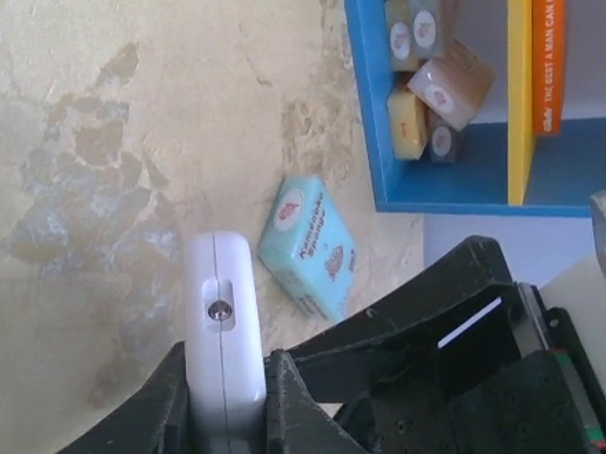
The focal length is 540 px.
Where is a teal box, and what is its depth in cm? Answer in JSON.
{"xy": [306, 244], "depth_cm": 37.2}
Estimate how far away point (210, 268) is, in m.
0.126
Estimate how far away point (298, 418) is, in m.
0.094
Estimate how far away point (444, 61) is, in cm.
52.4
